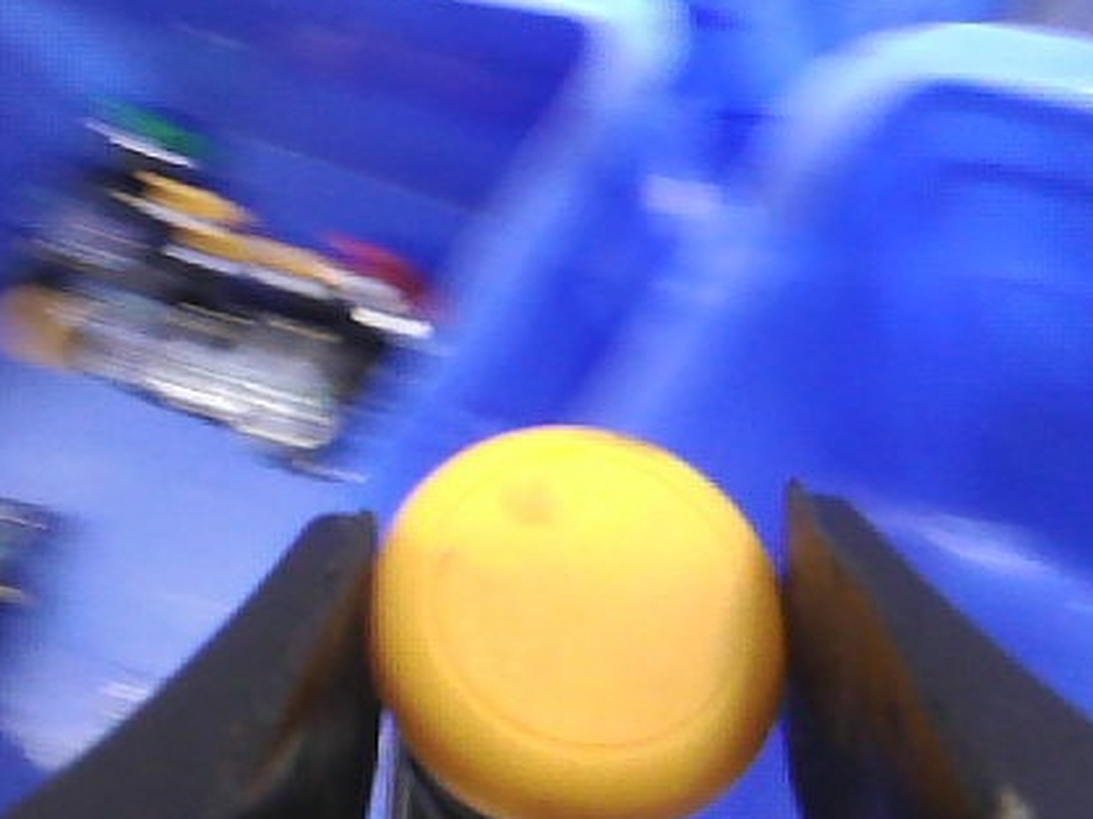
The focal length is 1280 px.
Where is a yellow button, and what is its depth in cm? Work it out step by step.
Location: (577, 627)
Edges: (374, 635), (781, 635)
Span in the image = 781 − 374 = 407 px
Physical span ≈ 3.2 cm
Distance from the camera = focal length × physical span / span in the image = 1280 × 3.2 / 407 = 10.1 cm
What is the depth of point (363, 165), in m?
0.540
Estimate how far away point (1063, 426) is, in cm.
35.4
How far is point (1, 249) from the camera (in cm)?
61.1
